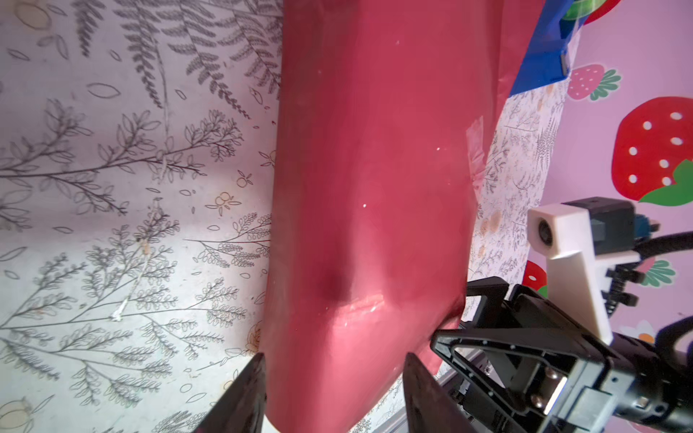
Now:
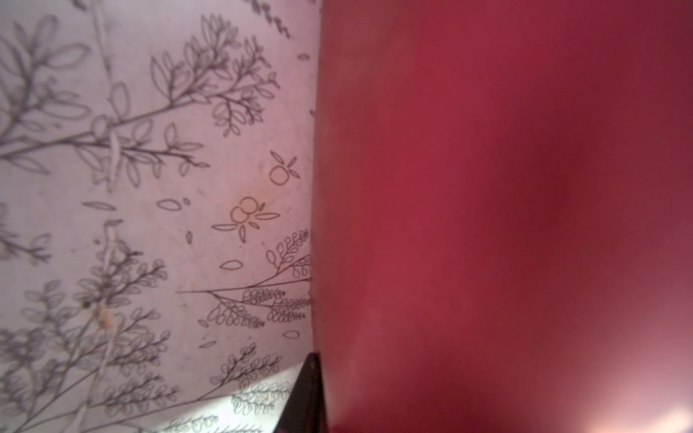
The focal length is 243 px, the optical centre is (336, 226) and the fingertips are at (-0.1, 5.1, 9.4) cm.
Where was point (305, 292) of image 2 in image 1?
[254, 249]
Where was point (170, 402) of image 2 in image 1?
[172, 307]
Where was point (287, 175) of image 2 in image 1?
[246, 182]
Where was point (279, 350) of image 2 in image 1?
[237, 285]
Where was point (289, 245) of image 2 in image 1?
[246, 220]
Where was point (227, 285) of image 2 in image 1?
[210, 239]
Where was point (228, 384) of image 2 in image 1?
[205, 301]
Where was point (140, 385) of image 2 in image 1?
[157, 292]
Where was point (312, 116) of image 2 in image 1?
[259, 154]
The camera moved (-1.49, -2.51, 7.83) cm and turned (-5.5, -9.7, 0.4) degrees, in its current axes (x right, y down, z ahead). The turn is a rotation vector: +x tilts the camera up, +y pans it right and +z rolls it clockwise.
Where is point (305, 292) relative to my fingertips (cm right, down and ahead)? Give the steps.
Match in image 1: (254, 249)
Lens distortion: small
Without the rotation = (254, 249) rotated by (5.5, 9.7, -0.4) degrees = (298, 225)
Shift in y = 225 - 292 = -67 px
Pixels from centre = 225 - 226 = -1 px
Depth = (focal length × move down - pixels from centre × move ahead) / shift = (243 × (-2.51) - (-1) × 7.83) / (-67) = (-609.93 - (-7.83)) / (-67) = -602.1 / (-67) = 9.0 cm
Right of the camera = (x - centre x) × depth / focal length = (305 - 336) × 9.0 / 243 = -1.1 cm
Down from the camera = (y - centre y) × depth / focal length = (292 - 226) × 9.0 / 243 = 2.4 cm
Offset = (right, down, depth) - fingertips = (-1.1, 2.4, 9.0) - (-0.1, 5.1, 9.4) = (-1.0, -2.7, -0.4) cm
If I closed now, would that point be between the fingertips? no
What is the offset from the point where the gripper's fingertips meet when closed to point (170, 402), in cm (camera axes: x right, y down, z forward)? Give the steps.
Match in image 1: (172, 307)
Lens distortion: small
Without the rotation = (172, 307) rotated by (5.5, 9.7, -0.4) degrees = (230, 277)
Shift in y = 277 - 402 = -125 px
Pixels from centre = 277 - 226 = 51 px
Depth = (focal length × move down - pixels from centre × move ahead) / shift = (243 × (-2.51) - 51 × 7.83) / (-125) = (-609.93 - 399.33) / (-125) = -1009.26 / (-125) = 8.1 cm
Right of the camera ≈ -5.5 cm
Down from the camera ≈ 5.5 cm
Offset = (right, down, depth) - fingertips = (-5.5, 5.5, 8.1) - (-0.1, 5.1, 9.4) = (-5.4, 0.4, -1.3) cm
If I closed now, would that point be between the fingertips? no
